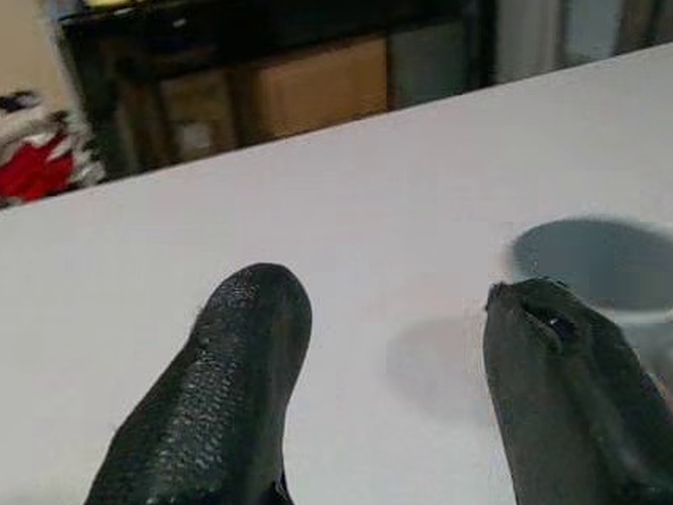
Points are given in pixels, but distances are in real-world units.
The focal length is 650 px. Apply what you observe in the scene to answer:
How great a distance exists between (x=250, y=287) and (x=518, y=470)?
4.4cm

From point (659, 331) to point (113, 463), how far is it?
0.729 ft

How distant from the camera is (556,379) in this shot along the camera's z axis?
0.073 m

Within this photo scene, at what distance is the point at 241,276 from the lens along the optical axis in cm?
9.5

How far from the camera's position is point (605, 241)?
299mm

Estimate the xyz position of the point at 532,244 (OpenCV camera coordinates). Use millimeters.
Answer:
(93, -4, 308)

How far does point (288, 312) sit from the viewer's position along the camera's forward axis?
90mm

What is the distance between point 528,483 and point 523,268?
0.761ft

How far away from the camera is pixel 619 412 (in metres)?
0.064

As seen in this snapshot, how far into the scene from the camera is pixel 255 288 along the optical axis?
0.089m

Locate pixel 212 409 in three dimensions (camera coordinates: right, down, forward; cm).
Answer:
(-1.2, 1.6, 6.5)

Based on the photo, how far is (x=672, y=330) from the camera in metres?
0.237

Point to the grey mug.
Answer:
(613,271)

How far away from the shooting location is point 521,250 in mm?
306
